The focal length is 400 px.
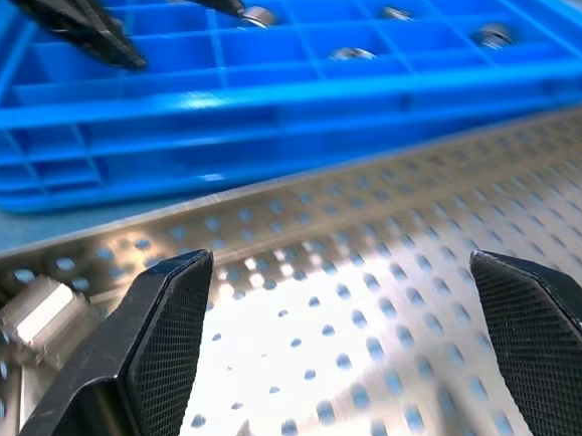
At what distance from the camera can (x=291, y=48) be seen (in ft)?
0.85

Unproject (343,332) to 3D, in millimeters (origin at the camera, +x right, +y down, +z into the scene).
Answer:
(22, 48, 164)

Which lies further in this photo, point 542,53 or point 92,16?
point 542,53

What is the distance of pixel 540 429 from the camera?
0.236 feet

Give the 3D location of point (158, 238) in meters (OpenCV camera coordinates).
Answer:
(-0.055, 0.008, 0.163)

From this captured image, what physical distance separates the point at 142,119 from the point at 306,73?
4.03 inches

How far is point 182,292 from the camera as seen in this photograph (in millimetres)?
79

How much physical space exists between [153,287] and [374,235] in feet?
0.46

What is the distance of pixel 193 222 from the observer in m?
0.17

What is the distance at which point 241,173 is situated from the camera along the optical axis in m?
0.20

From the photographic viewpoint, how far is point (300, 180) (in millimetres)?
172

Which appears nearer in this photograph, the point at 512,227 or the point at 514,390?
the point at 514,390

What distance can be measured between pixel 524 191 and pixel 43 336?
24.1cm

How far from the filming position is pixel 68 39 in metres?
0.15

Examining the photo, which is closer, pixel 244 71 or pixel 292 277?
pixel 292 277

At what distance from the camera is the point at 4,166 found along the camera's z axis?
17.6 centimetres

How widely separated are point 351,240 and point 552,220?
0.367ft
